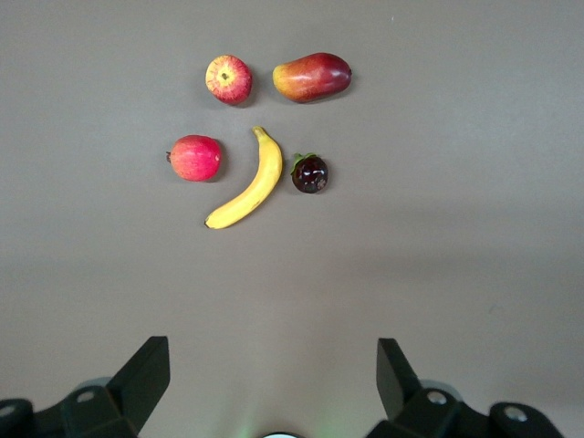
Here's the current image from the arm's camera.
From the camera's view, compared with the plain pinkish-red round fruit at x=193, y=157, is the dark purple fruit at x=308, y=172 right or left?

right

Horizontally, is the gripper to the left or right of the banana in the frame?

right

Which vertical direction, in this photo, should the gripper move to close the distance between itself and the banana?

up

